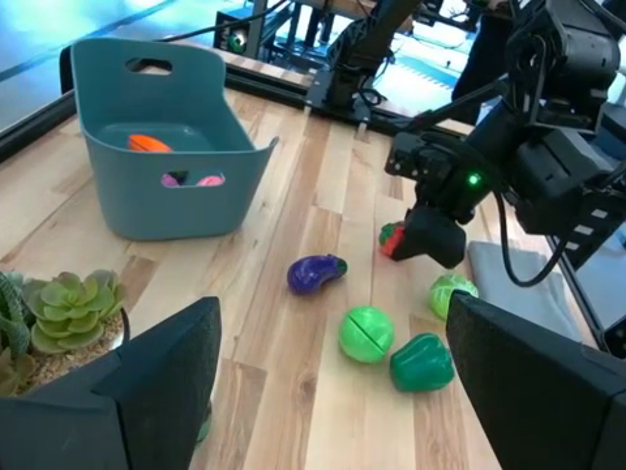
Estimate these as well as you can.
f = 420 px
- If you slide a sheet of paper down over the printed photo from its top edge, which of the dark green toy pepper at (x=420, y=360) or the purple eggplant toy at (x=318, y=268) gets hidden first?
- The purple eggplant toy
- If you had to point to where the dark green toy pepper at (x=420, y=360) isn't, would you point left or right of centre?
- Left
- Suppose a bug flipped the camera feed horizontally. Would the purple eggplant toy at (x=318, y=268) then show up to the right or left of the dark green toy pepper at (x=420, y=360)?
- Right
